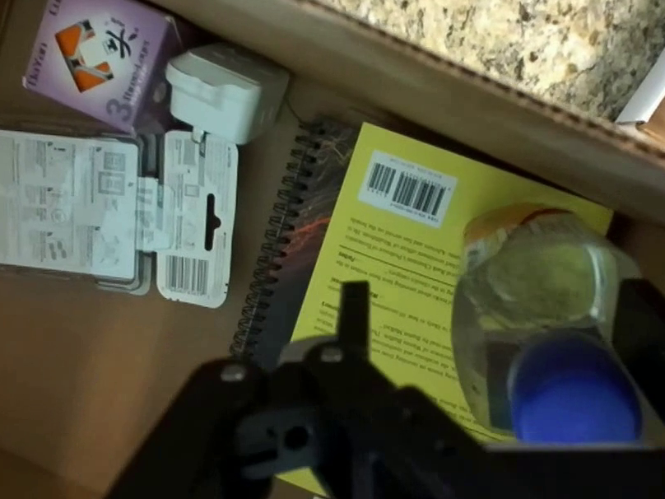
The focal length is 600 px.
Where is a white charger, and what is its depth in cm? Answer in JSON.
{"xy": [230, 85], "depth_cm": 29.8}
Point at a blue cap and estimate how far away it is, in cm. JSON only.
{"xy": [573, 396], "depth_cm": 14.1}
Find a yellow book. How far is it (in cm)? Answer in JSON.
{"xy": [420, 190], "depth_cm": 31.7}
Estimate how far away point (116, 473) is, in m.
0.404
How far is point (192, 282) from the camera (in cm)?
35.6
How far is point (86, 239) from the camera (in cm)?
35.7
